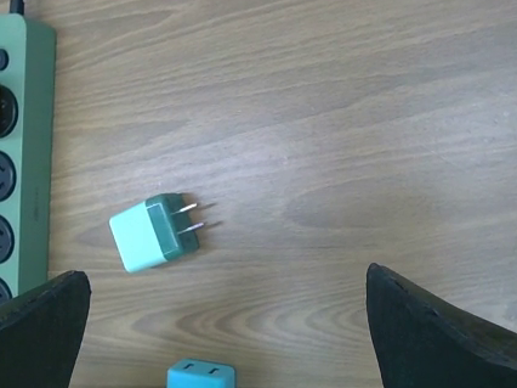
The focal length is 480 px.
<question>If this photo were flipped upside down, would the matte green power strip at pixel (28, 41) appear below the teal USB charger at pixel (152, 231)?</question>
<answer>Yes</answer>
<question>Leave the leftmost of the two items and take the other. Which one gets taken, the matte green power strip at pixel (28, 41) or the teal USB charger at pixel (152, 231)?</question>
<answer>The teal USB charger</answer>
<question>If a vertical line swept across the image from left to right, which would it hit last: the teal USB charger at pixel (152, 231) or the matte green power strip at pixel (28, 41)?</question>
<answer>The teal USB charger</answer>
<question>If the screen darkens row by row starting at the bottom, which of the teal USB charger at pixel (152, 231) or the matte green power strip at pixel (28, 41) goes dark first?</question>
<answer>The teal USB charger</answer>
